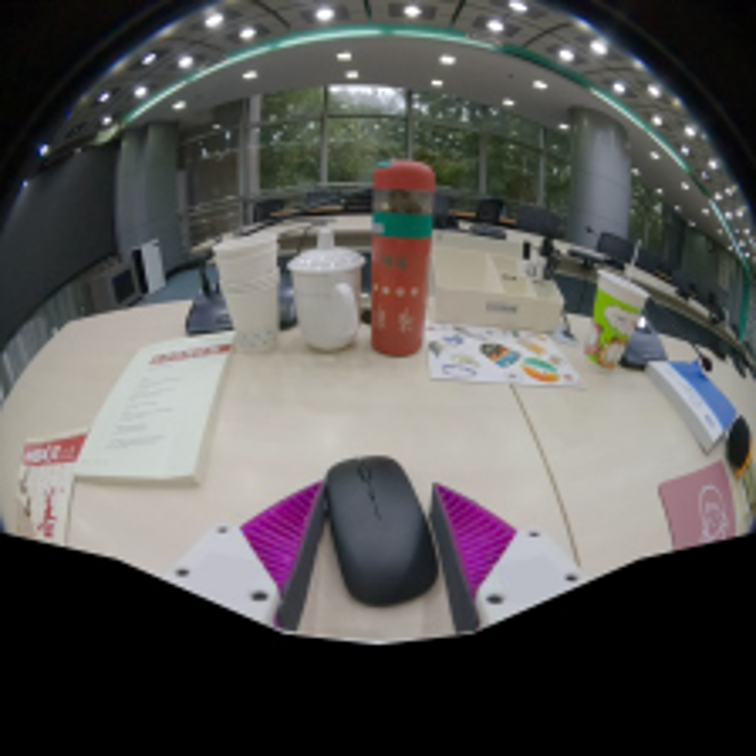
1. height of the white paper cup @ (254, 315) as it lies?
8.0 cm
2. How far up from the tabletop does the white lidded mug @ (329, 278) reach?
12.0 cm
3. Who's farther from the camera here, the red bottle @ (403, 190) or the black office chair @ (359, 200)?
the black office chair
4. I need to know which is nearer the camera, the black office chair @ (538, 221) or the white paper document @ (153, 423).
the white paper document
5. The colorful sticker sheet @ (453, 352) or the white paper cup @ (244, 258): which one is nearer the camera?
the white paper cup
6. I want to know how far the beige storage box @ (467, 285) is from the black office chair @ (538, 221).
300.6 cm
